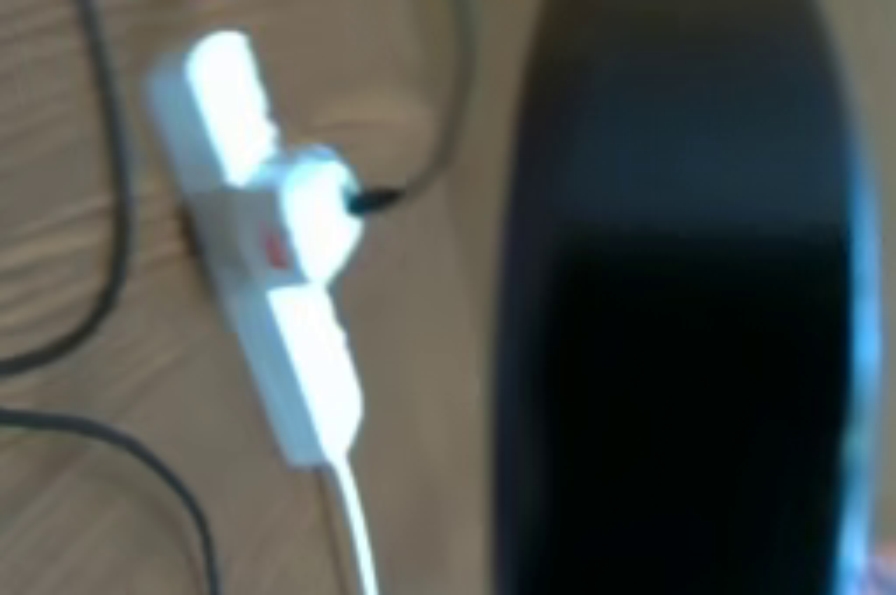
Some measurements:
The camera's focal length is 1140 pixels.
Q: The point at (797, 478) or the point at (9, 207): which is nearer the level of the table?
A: point at (9, 207)
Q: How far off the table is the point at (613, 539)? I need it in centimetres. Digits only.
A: 23.5
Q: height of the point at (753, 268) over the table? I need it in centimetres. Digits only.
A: 24.2
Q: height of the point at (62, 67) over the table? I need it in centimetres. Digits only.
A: 0.0
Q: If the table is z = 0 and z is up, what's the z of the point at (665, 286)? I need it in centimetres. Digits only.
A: 23.8
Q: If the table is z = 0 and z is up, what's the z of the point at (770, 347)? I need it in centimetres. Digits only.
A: 24.2
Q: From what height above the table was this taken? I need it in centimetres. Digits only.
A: 24.3
